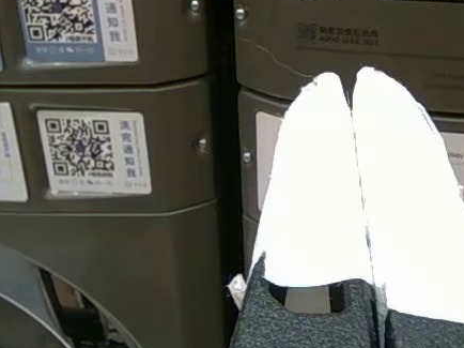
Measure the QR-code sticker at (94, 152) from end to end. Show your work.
True size ~ 9.6 cm
Edges: (45, 153), (147, 151)
Apparent size = sqrt((147 - 45)**2 + (153 - 151)**2) = 102 px
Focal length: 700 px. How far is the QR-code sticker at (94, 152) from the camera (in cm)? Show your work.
Depth = focal length * true size / apparent size = 700 * 9.6 / 102 = 65.9 cm
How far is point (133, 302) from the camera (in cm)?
73.3
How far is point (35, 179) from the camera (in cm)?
66.7
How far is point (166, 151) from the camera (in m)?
0.656
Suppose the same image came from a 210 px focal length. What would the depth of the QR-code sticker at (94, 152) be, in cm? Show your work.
Depth = focal length * true size / apparent size = 210 * 9.6 / 102 = 19.8 cm
